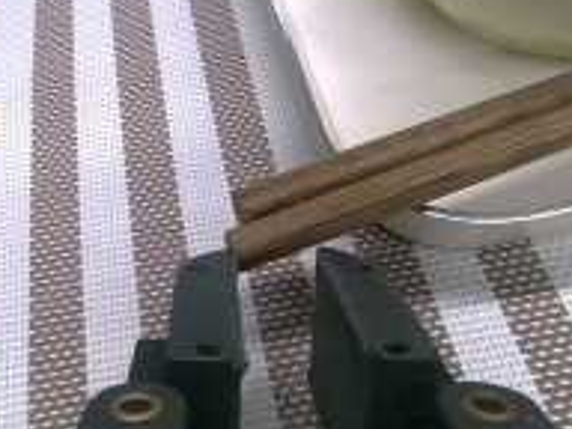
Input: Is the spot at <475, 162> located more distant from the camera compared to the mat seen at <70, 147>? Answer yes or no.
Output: no
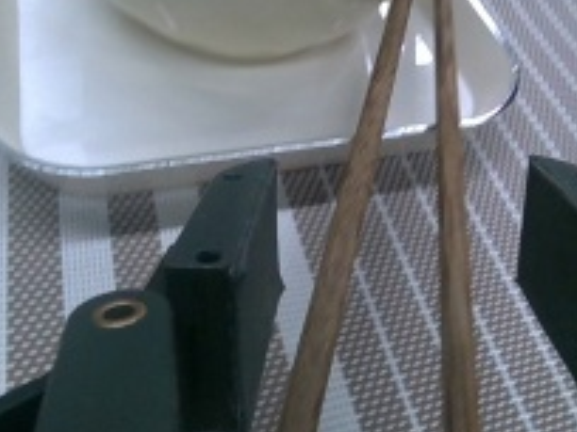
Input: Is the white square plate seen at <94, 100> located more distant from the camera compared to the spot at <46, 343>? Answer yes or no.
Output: yes
